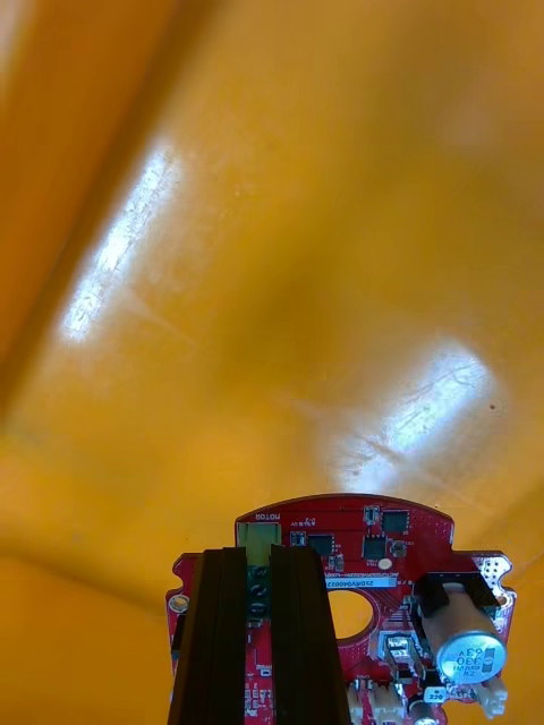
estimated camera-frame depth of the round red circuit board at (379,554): 11.8 cm
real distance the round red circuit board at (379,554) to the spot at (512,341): 10.0 cm
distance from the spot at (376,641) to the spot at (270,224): 12.7 cm
